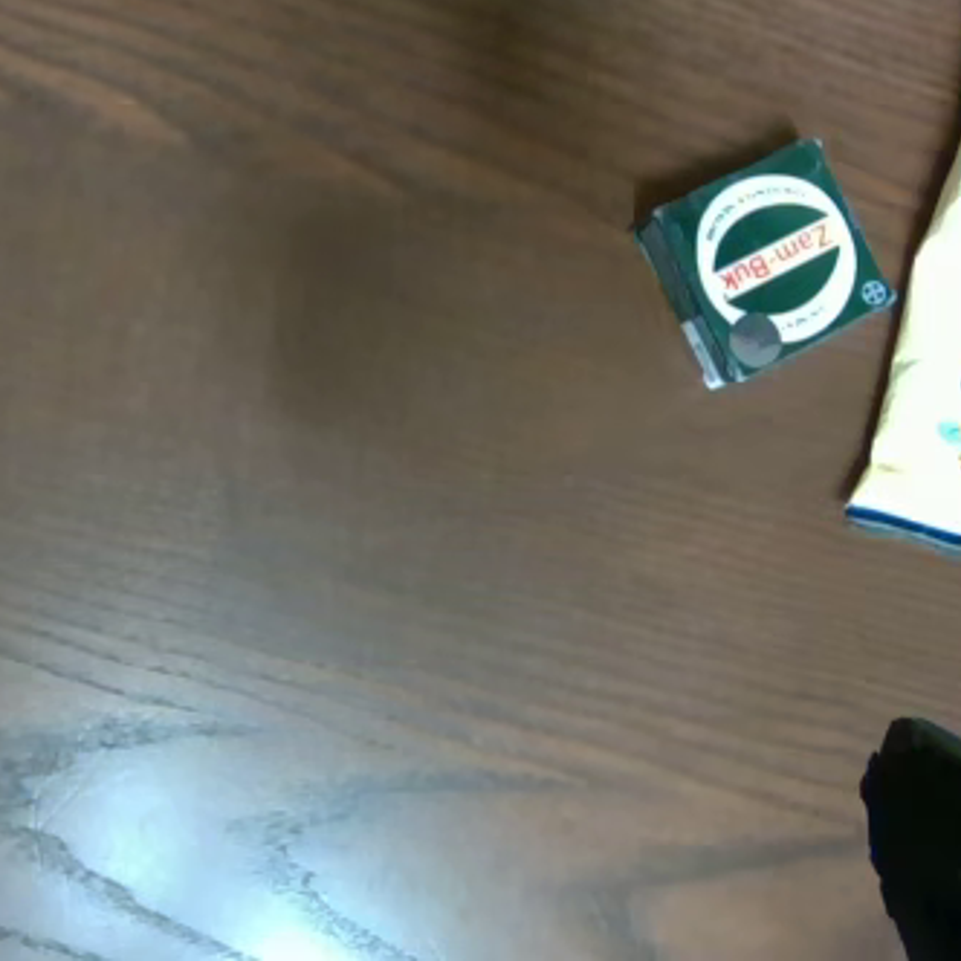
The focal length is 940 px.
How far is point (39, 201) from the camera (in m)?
0.30
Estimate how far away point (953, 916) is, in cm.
7.9
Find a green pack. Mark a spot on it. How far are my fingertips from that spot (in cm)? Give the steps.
Where the fingertips would meet: pixel (399, 775), depth ≈ 9.5 cm
Green pack: pixel (754, 247), depth ≈ 30.4 cm
Ahead = object depth - fingertip depth = 30.4 - 9.5 = 20.9 cm
Right of the fingertips ≈ 11.3 cm
Down from the fingertips ≈ -9.7 cm
Total distance = √(ahead² + right² + down²) = √(20.9² + 11.3² + (-9.7)²) = 25.7 cm
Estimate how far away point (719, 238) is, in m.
0.30
